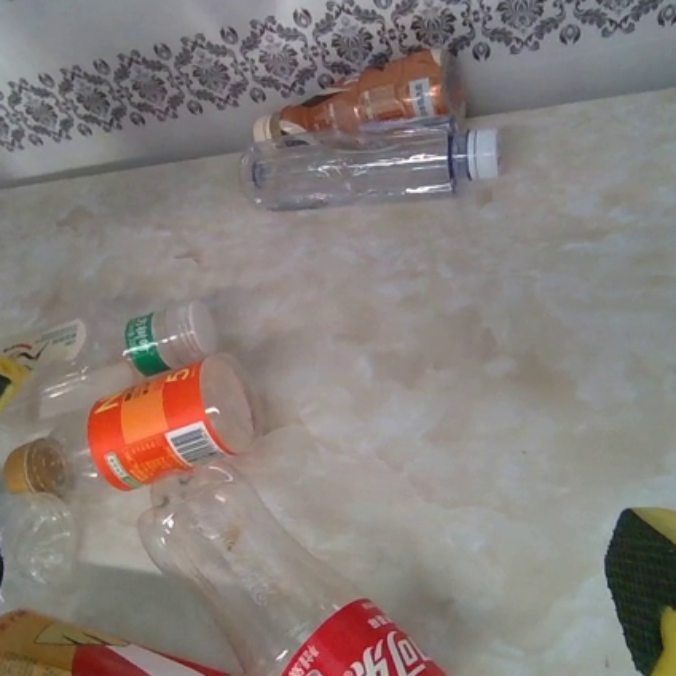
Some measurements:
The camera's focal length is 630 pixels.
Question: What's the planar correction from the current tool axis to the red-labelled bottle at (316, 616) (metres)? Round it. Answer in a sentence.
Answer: The lateral and vertical move bringing the gripper in line with the red-labelled bottle at (316, 616) is 0.01 m to the right and 0.16 m down.

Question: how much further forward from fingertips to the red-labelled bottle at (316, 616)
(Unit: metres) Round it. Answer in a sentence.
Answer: The approach depth from the fingertips to the red-labelled bottle at (316, 616) is about 0.11 m.

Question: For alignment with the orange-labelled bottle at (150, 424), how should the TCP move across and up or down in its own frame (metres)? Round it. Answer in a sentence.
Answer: The sideways and vertical offset from the gripper's axis to the orange-labelled bottle at (150, 424) is 0.08 m to the left and 0.14 m down.

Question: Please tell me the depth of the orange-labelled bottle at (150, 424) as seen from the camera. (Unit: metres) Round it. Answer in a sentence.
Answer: By my estimate, the orange-labelled bottle at (150, 424) is 0.34 m from the camera.

